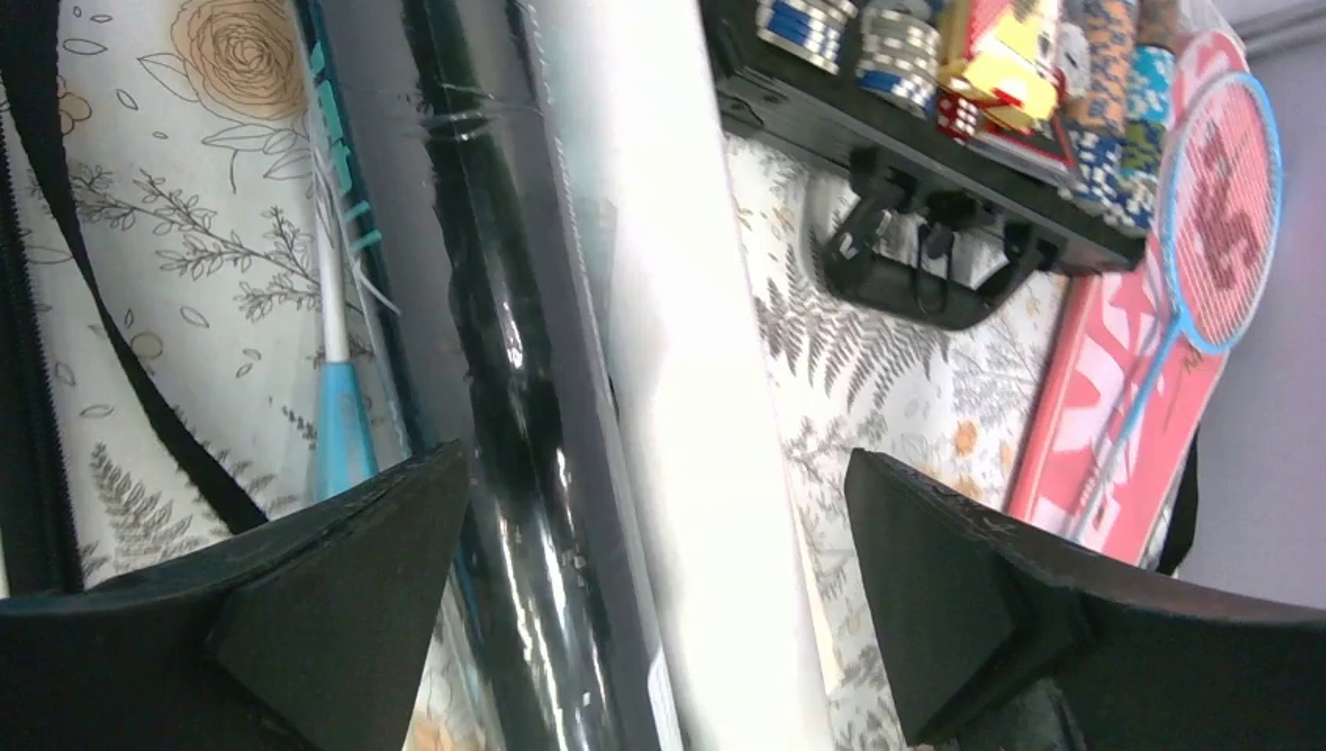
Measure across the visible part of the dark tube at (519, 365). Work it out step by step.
Actual size ≈ 5.9 cm
Edge pixels: (397, 393), (598, 347)
Apparent size = √((598 − 397)² + (393 − 347)²) = 206 px
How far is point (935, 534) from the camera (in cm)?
10.2
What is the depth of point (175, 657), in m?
0.062
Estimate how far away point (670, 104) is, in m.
0.210
